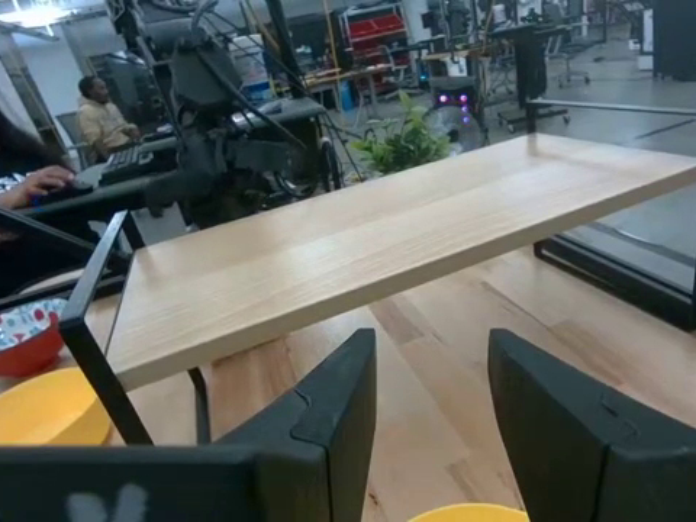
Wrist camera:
Q1. What's the range from the camera to the shelf at (400, 231)? Answer in inches.
A1. 12.4 inches

